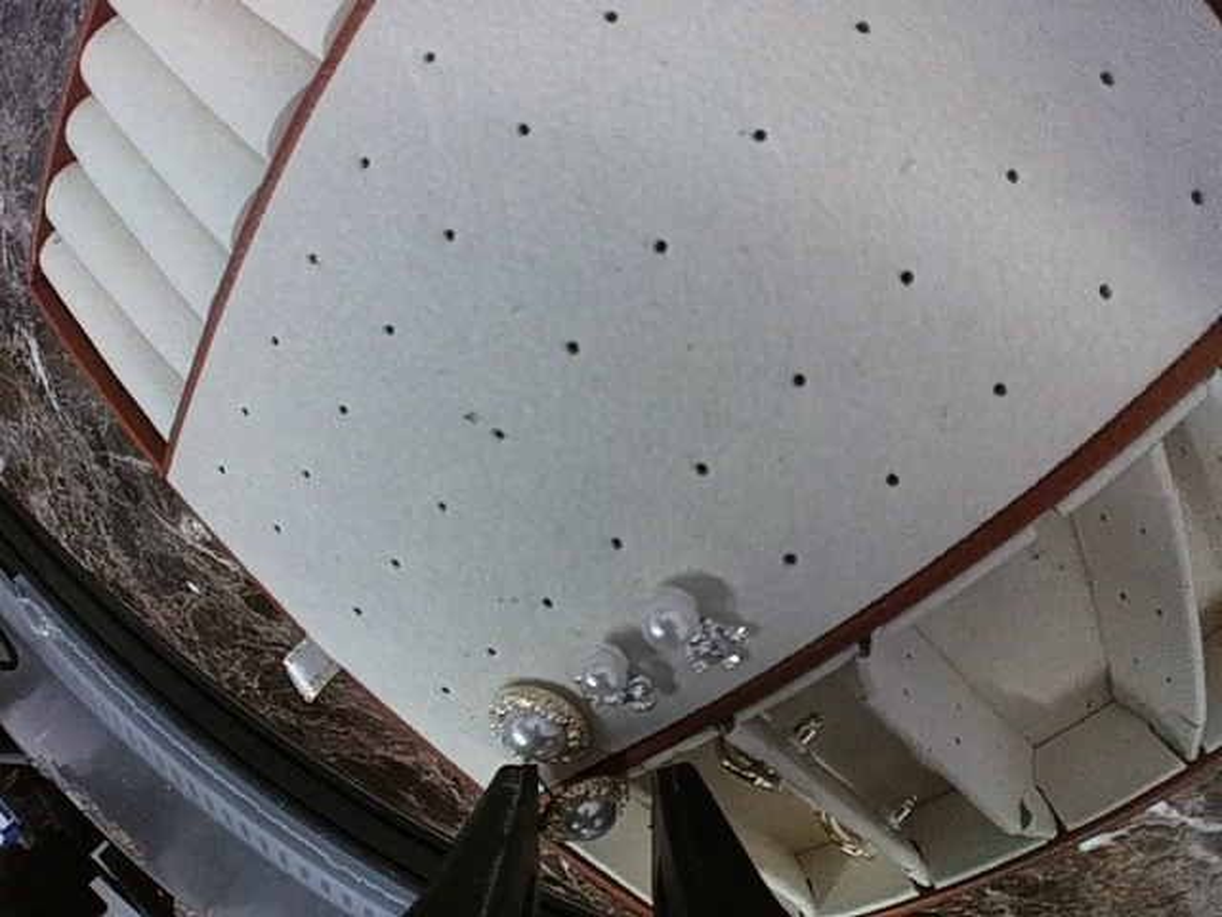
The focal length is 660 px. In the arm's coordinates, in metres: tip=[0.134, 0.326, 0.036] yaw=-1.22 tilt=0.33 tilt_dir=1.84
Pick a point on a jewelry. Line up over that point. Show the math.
Jewelry: at (541, 726)
Where the gripper would land: (599, 783)
Error right in the image ≈ -0.007 m
Error up in the image ≈ 0.015 m
Image right, in the arm's axes = (cos(yaw), sin(yaw)) = (cos(-1.22), sin(-1.22)) = (0.344, -0.939)
Image up, in the arm's axes = (-sin(yaw), cos(yaw)) = (0.939, 0.344)
Move = error right × image right + error up × image up = -0.007 × (0.344, -0.939) + 0.015 × (0.939, 0.344) = (0.012, 0.012) m
Target = tip + move = (0.134, 0.326) + (0.012, 0.012) = (0.146, 0.338) m
Distance to move = √(0.012² + 0.012²) = 0.017 m
Lined up before the move (within 0.02 m)? 0.017 < 0.02, so yes
